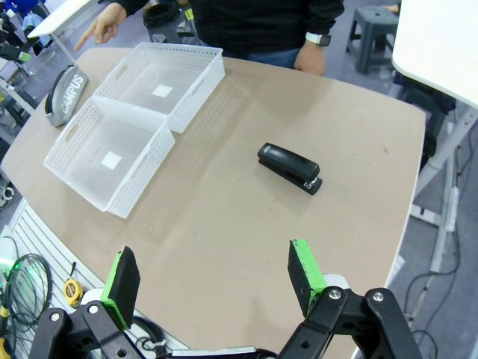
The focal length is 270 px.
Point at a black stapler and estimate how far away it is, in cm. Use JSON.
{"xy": [296, 168], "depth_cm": 42.0}
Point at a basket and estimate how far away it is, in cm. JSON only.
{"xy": [168, 78], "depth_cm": 65.6}
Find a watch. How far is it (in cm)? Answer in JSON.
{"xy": [323, 40], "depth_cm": 56.0}
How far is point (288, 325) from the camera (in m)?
0.37
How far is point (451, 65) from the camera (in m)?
0.51
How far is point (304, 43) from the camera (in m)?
0.59
